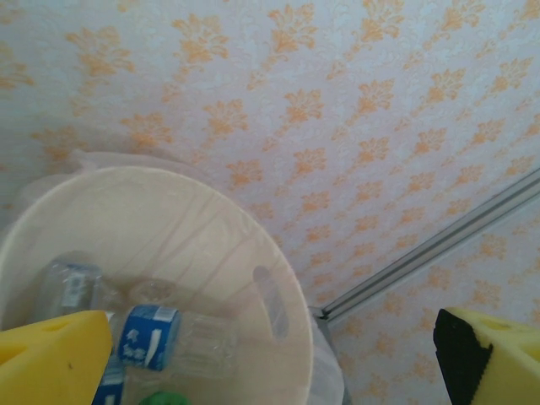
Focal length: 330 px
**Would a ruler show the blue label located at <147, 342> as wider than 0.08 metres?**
No

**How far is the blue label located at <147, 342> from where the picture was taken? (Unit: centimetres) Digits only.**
33.4

